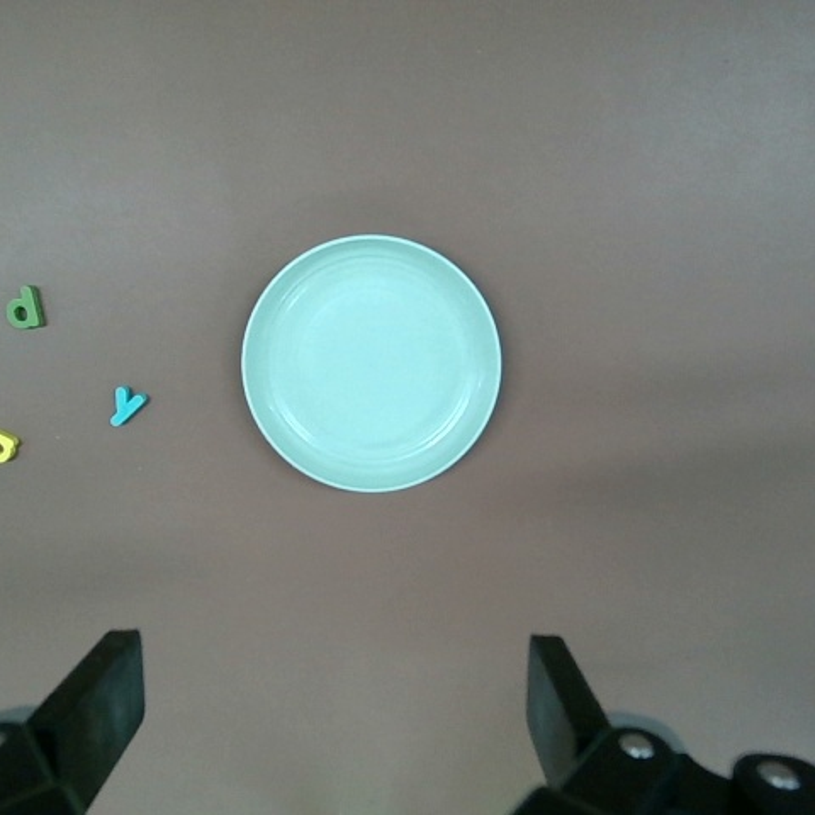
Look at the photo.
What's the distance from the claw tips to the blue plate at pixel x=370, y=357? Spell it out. Thirty-seven centimetres
